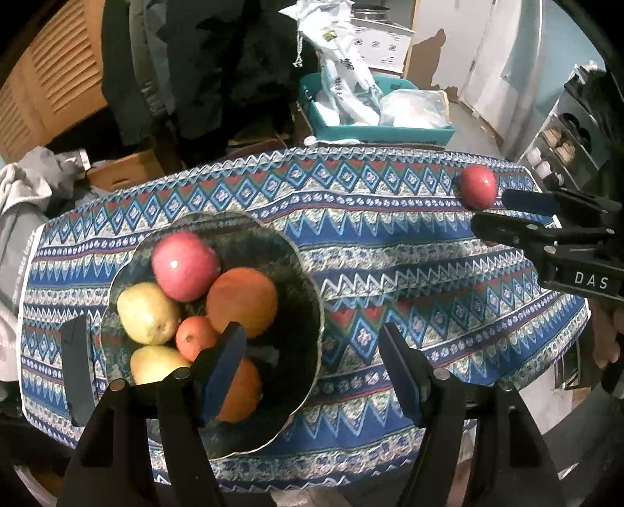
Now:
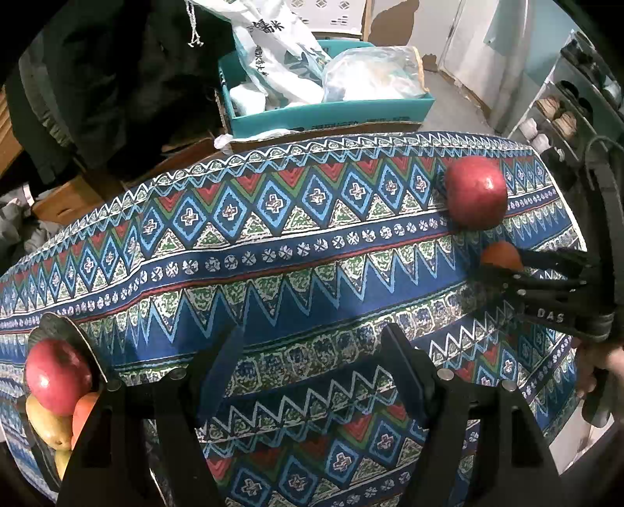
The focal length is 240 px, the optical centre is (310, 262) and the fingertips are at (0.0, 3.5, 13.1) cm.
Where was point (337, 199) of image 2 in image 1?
[402, 181]
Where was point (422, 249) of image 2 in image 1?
[447, 215]
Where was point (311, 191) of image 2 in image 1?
[388, 174]
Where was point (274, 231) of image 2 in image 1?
[371, 190]
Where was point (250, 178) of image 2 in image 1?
[356, 161]
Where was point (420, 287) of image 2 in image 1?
[447, 234]
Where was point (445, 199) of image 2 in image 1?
[460, 191]
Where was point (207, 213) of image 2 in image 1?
[333, 175]
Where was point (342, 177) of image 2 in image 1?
[404, 170]
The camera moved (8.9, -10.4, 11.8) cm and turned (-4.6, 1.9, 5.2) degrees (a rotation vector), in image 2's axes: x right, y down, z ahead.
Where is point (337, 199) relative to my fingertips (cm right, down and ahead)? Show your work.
Match in image 1: (402, 181)
Lens distortion: too large to triangulate
Estimated depth ≈ 19.7 cm
Right of the camera ≈ 2.3 cm
Down from the camera ≈ -5.3 cm
From the fingertips = (right, down, depth) − fingertips = (2.3, -5.3, 19.7) − (0.0, 3.5, 13.1) = (2.3, -8.8, 6.6) cm
Is that point where the fingertips would close? no
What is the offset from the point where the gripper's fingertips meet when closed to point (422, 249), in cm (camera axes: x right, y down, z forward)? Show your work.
Match in image 1: (447, 215)
Lens distortion: too large to triangulate
Estimated depth ≈ 19.7 cm
Right of the camera ≈ 10.0 cm
Down from the camera ≈ -1.2 cm
From the fingertips = (right, down, depth) − fingertips = (10.0, -1.2, 19.7) − (0.0, 3.5, 13.1) = (10.0, -4.7, 6.6) cm
Is that point where the fingertips would close? no
